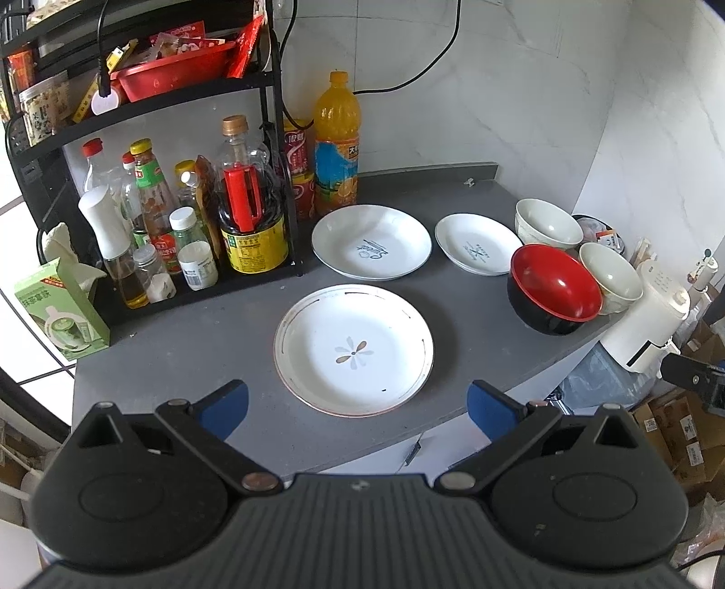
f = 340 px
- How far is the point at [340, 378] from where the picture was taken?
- 0.429 m.
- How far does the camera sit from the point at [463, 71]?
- 0.595 m.
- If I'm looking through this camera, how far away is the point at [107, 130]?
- 0.407 m.
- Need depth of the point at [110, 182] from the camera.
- 0.427 m.
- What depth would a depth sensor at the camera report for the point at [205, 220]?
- 0.474 m.
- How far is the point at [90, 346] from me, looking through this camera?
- 0.415 m.
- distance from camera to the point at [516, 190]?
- 0.949 m.
